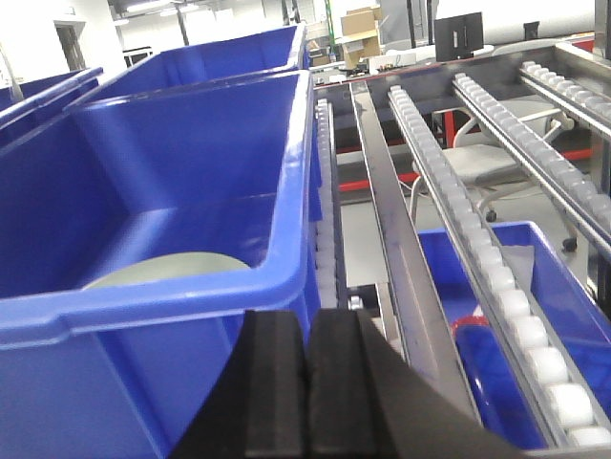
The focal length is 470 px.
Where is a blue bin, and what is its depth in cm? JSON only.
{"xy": [272, 52], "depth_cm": 107.4}
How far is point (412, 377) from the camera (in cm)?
8.8
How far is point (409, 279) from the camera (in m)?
0.45
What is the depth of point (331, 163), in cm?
80.6
